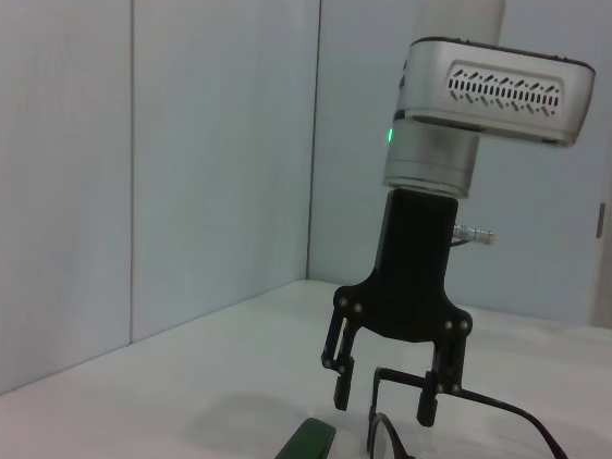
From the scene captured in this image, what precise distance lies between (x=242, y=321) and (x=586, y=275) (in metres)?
0.429

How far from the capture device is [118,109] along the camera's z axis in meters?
0.611

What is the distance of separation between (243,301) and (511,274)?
13.80 inches

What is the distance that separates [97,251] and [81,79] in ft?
0.505

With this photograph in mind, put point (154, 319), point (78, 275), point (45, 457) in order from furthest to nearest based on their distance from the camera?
point (154, 319), point (78, 275), point (45, 457)

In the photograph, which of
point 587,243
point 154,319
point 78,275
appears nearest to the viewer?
point 78,275

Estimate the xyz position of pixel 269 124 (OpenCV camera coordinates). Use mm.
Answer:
(-48, -138, 869)

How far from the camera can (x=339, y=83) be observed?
3.170 ft

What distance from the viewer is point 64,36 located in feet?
1.795

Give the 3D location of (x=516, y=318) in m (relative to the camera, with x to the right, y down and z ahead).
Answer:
(0.268, 0.114, 0.860)

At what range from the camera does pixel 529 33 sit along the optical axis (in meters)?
0.843

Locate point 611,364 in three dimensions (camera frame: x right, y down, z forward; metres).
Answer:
(0.315, 0.140, 0.701)

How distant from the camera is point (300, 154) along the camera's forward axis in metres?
0.957

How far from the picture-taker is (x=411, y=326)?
0.409 meters

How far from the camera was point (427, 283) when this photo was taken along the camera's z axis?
1.329 feet

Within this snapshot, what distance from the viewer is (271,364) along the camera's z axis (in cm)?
63.9

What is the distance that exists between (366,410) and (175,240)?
0.284 m

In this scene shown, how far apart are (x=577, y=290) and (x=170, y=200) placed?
0.515 meters

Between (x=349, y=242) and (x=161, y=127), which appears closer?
(x=161, y=127)

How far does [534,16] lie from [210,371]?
1.923 ft

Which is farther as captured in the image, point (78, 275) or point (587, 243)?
point (587, 243)

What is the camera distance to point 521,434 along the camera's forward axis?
1.726ft

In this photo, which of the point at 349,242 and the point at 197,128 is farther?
the point at 349,242
